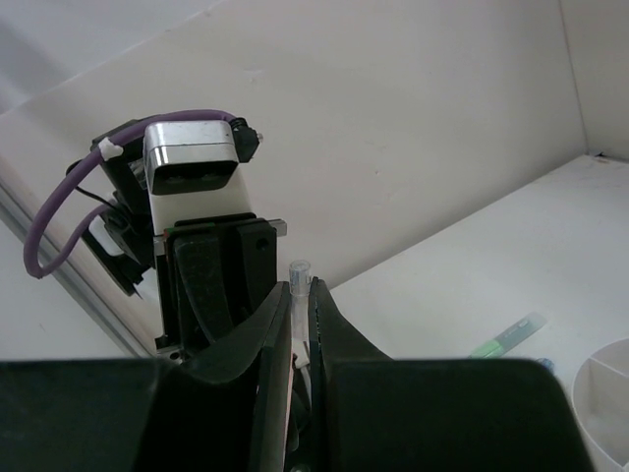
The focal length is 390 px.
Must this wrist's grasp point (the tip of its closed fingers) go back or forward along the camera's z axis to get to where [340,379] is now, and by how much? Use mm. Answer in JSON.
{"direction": "back", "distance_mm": 117}

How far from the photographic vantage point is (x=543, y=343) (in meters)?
0.495

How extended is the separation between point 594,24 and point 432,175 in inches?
15.03

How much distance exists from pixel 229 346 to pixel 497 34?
2.752ft

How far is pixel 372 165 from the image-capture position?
76.2 cm

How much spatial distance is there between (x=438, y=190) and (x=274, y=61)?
1.356 ft

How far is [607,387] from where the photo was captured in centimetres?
35.4

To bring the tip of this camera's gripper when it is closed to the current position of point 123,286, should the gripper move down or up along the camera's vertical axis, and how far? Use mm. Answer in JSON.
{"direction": "down", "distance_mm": 48}

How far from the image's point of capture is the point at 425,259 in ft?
2.487

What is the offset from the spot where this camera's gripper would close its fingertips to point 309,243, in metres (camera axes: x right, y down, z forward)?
(-0.010, -0.010, 0.643)

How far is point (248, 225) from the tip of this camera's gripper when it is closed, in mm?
89

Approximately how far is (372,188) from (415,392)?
763 mm

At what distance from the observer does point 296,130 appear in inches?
27.82

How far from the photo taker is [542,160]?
0.840m

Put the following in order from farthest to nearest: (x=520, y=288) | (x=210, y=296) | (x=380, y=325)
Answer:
(x=380, y=325)
(x=520, y=288)
(x=210, y=296)

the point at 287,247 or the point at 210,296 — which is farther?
the point at 287,247

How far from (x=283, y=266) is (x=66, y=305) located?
422 millimetres

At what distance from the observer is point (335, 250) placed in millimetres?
810

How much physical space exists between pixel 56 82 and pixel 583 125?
39.78 inches

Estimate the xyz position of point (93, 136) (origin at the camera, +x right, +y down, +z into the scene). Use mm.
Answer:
(-367, -169, 634)

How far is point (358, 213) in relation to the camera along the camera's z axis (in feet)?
2.598

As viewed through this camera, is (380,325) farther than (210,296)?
Yes

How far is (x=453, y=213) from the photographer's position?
840mm

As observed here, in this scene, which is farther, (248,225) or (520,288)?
(520,288)

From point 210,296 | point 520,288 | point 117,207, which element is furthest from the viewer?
point 520,288

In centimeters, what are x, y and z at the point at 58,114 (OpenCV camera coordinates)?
(-41.1, -19.8, 61.2)

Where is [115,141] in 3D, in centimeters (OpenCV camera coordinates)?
(-11.0, -5.3, 21.0)
